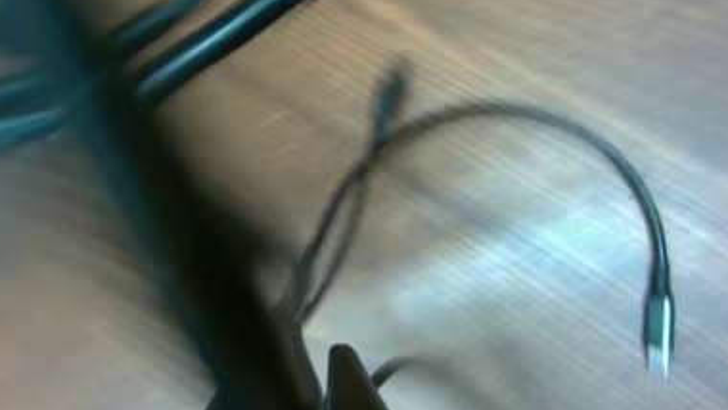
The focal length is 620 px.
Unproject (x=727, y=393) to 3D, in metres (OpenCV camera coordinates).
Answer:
(0.148, 0.076, 0.273)

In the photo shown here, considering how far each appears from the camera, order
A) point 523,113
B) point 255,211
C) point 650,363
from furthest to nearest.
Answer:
point 255,211, point 523,113, point 650,363

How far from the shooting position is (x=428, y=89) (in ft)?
1.048

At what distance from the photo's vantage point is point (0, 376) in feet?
1.148

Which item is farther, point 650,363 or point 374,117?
point 374,117

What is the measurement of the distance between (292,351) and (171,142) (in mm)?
133

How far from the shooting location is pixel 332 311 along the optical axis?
1.029 feet

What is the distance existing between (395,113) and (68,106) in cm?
20.0

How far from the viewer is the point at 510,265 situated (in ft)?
0.979

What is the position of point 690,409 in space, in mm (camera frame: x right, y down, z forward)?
(134, 83, 275)

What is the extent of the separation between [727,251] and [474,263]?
0.106 m

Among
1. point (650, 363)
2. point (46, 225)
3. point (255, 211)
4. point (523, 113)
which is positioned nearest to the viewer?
point (650, 363)

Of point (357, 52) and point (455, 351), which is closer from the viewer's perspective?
point (455, 351)

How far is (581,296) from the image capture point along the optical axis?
290 mm

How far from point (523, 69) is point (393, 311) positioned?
13.5 centimetres

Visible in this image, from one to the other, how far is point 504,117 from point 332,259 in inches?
4.36

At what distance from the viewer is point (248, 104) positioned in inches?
13.42

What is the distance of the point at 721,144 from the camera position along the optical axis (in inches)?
11.27

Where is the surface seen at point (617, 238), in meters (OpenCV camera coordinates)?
(0.113, 0.014, 0.290)

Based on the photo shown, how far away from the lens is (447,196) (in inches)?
12.19

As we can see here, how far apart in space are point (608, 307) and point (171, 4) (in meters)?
0.290

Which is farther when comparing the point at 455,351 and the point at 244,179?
the point at 244,179

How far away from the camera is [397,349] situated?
0.304 m
